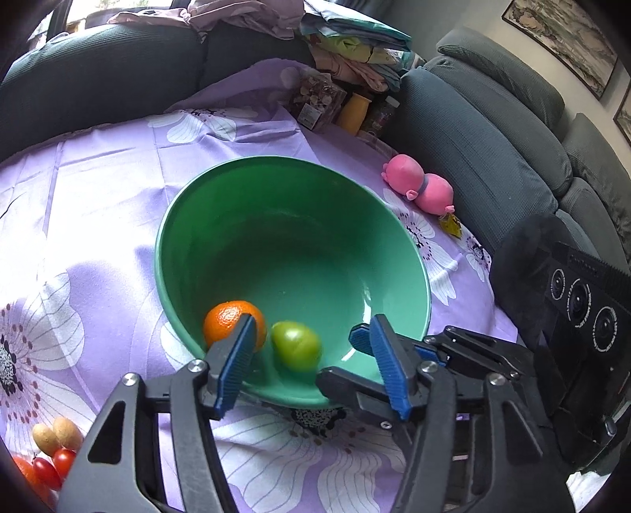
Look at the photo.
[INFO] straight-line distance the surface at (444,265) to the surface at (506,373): 32.8 centimeters
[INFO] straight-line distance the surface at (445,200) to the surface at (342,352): 42.0 centimeters
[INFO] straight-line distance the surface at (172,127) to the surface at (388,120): 54.9 centimeters
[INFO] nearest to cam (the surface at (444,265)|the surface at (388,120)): the surface at (444,265)
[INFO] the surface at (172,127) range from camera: 29.9 centimeters
